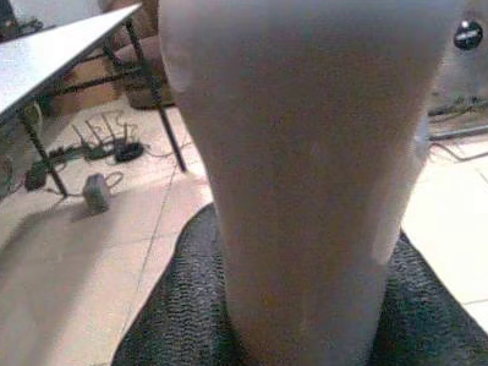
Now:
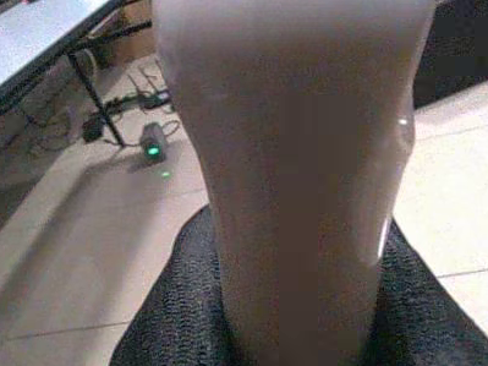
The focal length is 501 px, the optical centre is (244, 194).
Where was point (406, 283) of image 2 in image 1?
on the gripper
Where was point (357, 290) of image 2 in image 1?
on the gripper
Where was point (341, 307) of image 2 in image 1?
on the gripper
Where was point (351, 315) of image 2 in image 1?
on the gripper
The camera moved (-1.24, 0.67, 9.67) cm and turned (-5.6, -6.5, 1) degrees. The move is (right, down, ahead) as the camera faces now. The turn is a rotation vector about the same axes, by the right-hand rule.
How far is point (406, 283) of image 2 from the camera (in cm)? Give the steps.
Same point in image 1: it moves with the camera, so can't triangulate
Estimated depth ~ 6.5 cm
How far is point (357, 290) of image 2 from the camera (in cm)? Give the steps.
Same point in image 1: it moves with the camera, so can't triangulate
Estimated depth ~ 5.7 cm
